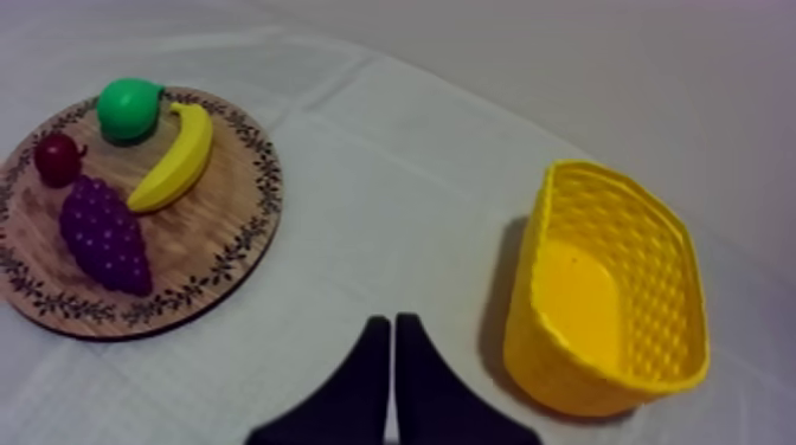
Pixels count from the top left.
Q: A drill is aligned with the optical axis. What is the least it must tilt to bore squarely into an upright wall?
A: 49°
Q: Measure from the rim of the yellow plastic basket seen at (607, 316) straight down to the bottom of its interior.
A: 0.099 metres
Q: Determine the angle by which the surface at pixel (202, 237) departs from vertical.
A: 81°
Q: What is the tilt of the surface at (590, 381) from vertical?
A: 5°
